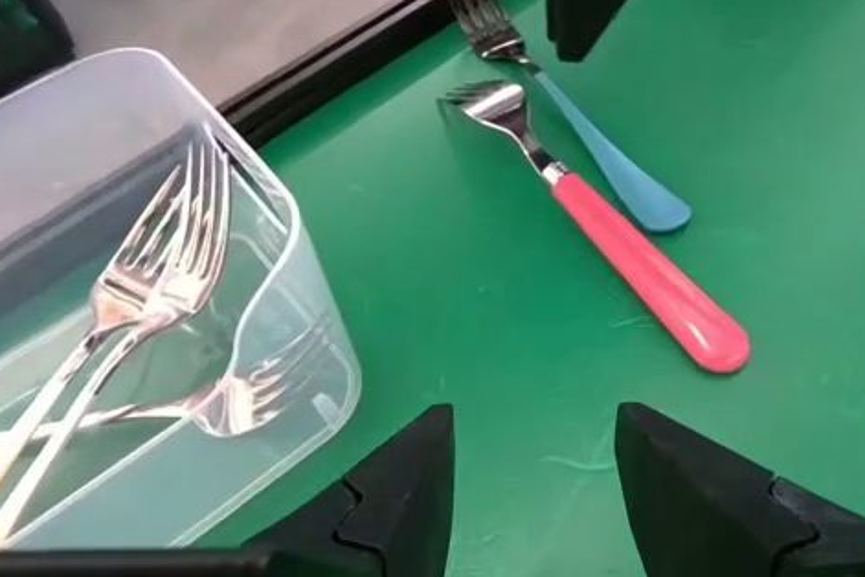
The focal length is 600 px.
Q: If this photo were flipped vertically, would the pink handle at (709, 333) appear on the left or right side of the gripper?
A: right
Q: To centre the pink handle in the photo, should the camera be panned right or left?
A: right
